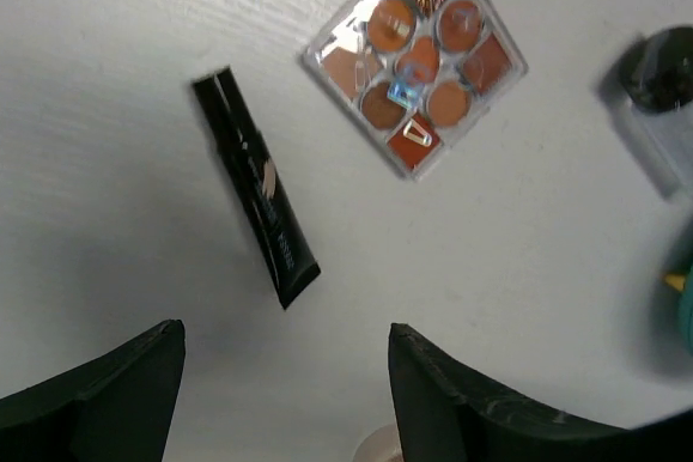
- nearest to the jaws — the palette located at (418, 61) or the black tube located at (242, 147)? Reply in plain English.
- Considering the palette located at (418, 61) and the black tube located at (242, 147), the one nearest the gripper tips turns out to be the black tube.
- Before grasping the round compact located at (390, 23), should you move the gripper right?
- yes
- I'd like the distance from the camera to the round compact located at (390, 23). Reply in plain English.
- The range from the camera to the round compact located at (390, 23) is 179 millimetres.
